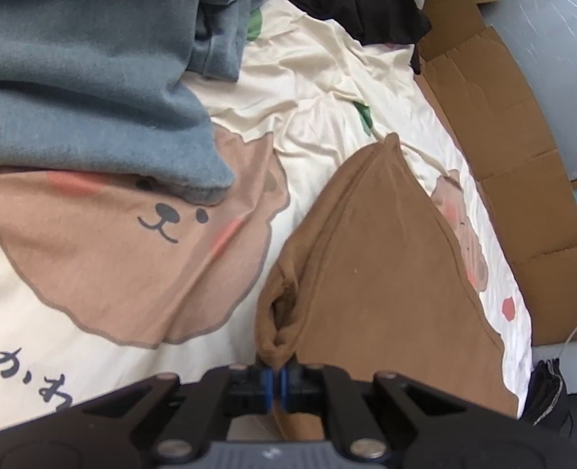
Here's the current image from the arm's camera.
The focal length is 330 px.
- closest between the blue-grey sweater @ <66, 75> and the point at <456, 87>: blue-grey sweater @ <66, 75>
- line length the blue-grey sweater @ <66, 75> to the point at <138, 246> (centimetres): 12
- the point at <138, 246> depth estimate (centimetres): 18
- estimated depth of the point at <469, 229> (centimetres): 49
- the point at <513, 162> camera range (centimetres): 59
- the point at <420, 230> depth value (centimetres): 34
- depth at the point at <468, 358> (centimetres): 36
